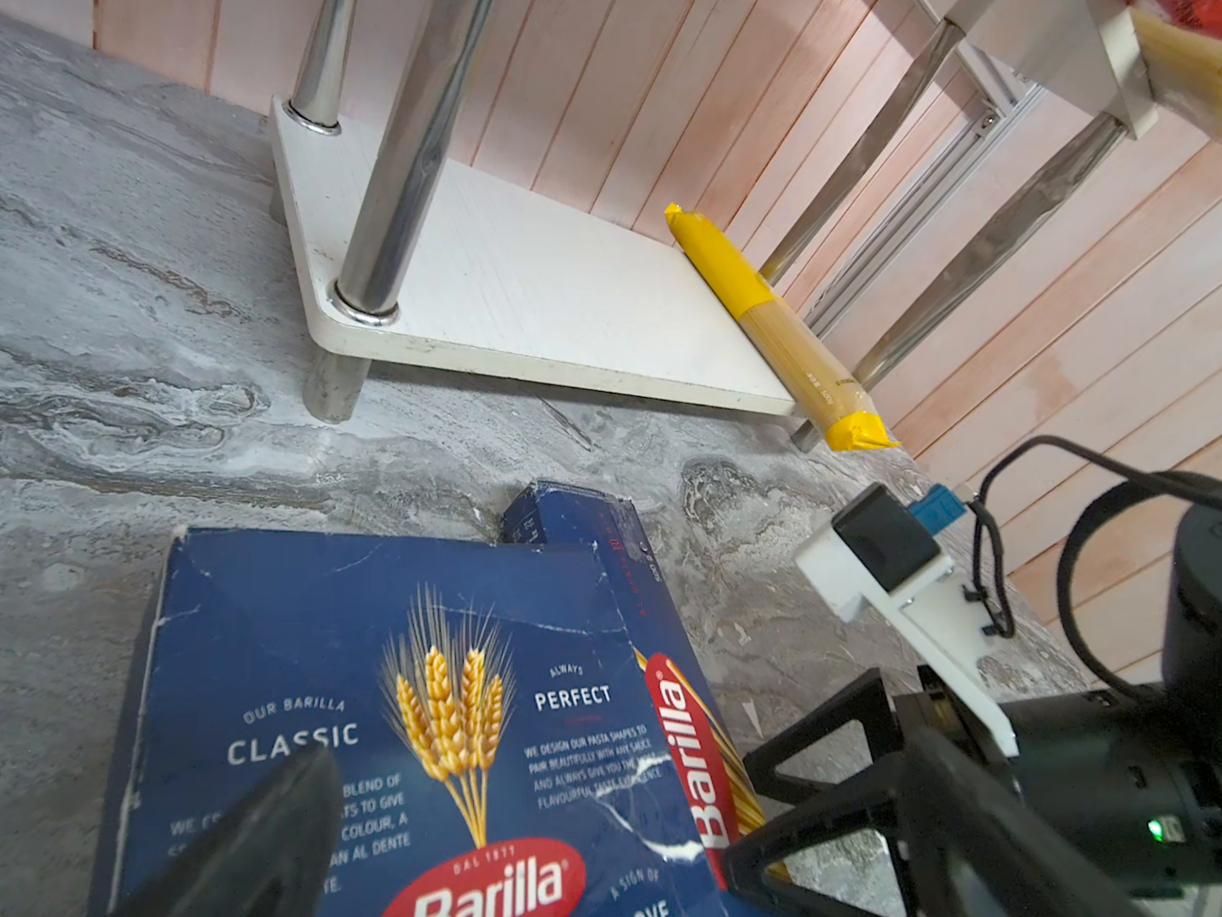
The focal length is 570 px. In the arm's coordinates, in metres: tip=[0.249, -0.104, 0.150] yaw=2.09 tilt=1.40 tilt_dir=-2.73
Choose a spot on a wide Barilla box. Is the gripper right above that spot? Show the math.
Wide Barilla box: at (539, 770)
Going straight down, the gripper lands at: (462, 900)
Offset right in the image ≈ 0.017 m
Offset up in the image ≈ 0.030 m
Image right, in the arm's axes = (cos(yaw), sin(yaw)) = (cos(2.09), sin(2.09)) = (-0.496, 0.868)
Image up, in the arm's axes = (-sin(yaw), cos(yaw)) = (-0.868, -0.496)
Move = offset right · image right + offset up · image up = 0.017 · (-0.496, 0.868) + 0.030 · (-0.868, -0.496) = (-0.034, 0.000) m
New position = tip + move = (0.249, -0.104) + (-0.034, 0.000) = (0.215, -0.104) m
Distance to move = √((-0.034)² + 0.000²) = 0.034 m
Lined up (within 0.02 m)? 0.034 ≥ 0.02, so no
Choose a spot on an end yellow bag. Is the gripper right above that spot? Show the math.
End yellow bag: at (812, 372)
Going straight down, the gripper lands at: (462, 900)
Offset right in the image ≈ 0.225 m
Offset up in the image ≈ 0.364 m
Image right, in the arm's axes = (cos(yaw), sin(yaw)) = (cos(2.09), sin(2.09)) = (-0.496, 0.868)
Image up, in the arm's axes = (-sin(yaw), cos(yaw)) = (-0.868, -0.496)
Move = offset right · image right + offset up · image up = 0.225 · (-0.496, 0.868) + 0.364 · (-0.868, -0.496) = (-0.428, 0.015) m
New position = tip + move = (0.249, -0.104) + (-0.428, 0.015) = (-0.179, -0.089) m
Distance to move = √((-0.428)² + 0.015²) = 0.428 m
Lined up (within 0.02 m)? 0.428 ≥ 0.02, so no
